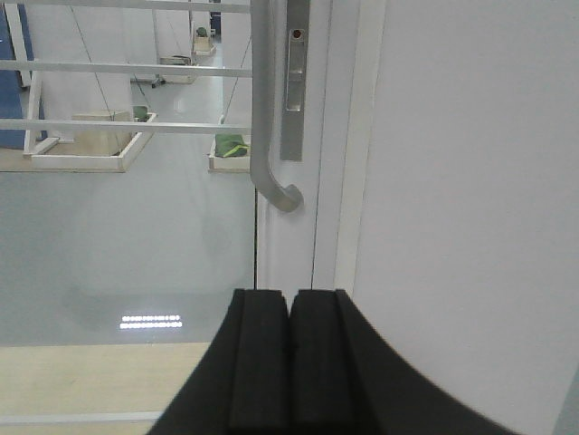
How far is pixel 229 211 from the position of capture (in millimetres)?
606

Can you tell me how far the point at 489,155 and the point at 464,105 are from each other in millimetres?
78

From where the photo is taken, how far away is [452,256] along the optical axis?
0.635 meters

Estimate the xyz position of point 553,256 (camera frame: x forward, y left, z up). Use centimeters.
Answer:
(64.8, -37.4, -7.8)

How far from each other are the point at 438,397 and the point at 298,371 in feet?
0.082

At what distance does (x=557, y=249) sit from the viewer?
64.4 centimetres

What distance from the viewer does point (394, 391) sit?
0.076 metres

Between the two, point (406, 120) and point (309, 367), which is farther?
point (406, 120)

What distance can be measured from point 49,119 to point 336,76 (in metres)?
0.329

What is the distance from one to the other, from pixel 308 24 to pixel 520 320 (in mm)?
532

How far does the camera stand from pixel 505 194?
1.983 feet

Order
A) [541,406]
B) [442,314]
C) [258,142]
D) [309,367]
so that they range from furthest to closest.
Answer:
1. [541,406]
2. [442,314]
3. [258,142]
4. [309,367]

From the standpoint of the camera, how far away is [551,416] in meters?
0.767

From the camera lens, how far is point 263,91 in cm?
48.8

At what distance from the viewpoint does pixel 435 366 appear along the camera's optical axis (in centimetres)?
70.6

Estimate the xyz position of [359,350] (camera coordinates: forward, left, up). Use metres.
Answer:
(0.088, -0.014, -0.029)

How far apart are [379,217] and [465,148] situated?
138mm

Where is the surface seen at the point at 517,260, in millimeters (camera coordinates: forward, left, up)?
(646, -323, -83)

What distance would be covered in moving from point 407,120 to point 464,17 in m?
0.127

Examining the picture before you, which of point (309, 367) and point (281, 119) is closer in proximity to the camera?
point (309, 367)

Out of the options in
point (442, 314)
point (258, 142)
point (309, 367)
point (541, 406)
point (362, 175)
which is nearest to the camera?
point (309, 367)

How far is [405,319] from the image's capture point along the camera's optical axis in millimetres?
668
